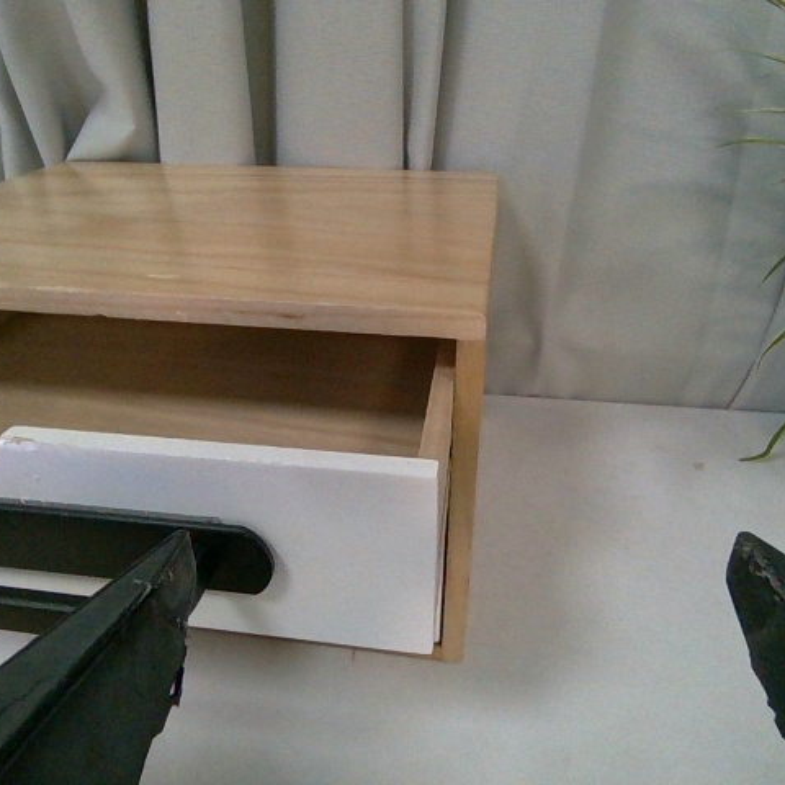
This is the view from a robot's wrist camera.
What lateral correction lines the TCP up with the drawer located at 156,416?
Left by 139 mm.

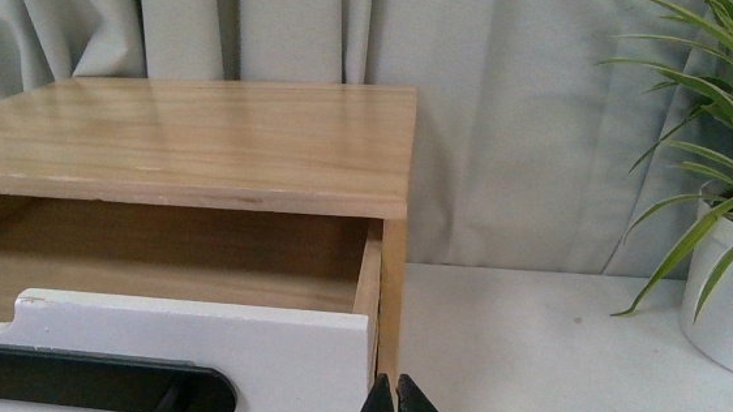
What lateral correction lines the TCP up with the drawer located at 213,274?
Left by 94 mm.

